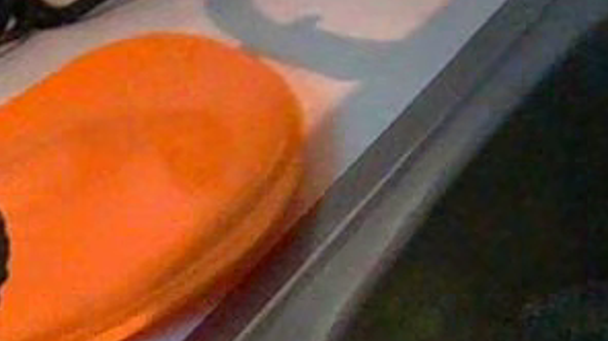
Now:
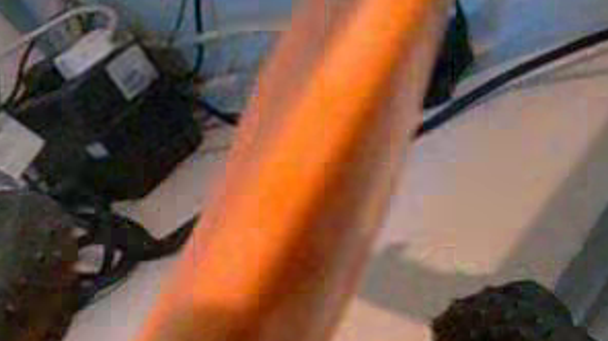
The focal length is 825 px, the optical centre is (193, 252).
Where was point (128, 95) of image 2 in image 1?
out of view
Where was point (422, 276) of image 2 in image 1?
[330, 46]
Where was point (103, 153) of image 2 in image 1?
out of view
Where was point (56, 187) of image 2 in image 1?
out of view
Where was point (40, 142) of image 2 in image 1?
out of view
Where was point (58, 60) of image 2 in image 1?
out of view
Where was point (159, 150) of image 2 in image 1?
out of view
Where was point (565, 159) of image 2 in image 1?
out of view
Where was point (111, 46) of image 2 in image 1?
out of view
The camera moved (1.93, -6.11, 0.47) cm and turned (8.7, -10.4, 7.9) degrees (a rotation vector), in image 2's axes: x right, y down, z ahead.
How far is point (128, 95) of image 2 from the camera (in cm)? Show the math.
In image 1: out of view, so can't triangulate
Depth: about 67.7 cm
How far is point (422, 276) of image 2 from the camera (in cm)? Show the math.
In image 1: (330, 46)
Lens distortion: small
Corrected for the turn = (330, 46) rotated by (-8.7, 10.4, -7.9) degrees = (462, 142)
Parallax in y = 142 - 276 = -134 px
Pixels from centre = 142 - 252 = -110 px
Depth = (focal length * move down - pixels from centre * move ahead) / parallax = (825 * (-6.11) - (-110) * 0.47) / (-134) = (-5040.75 - (-51.7)) / (-134) = -4989.05 / (-134) = 37.2 cm
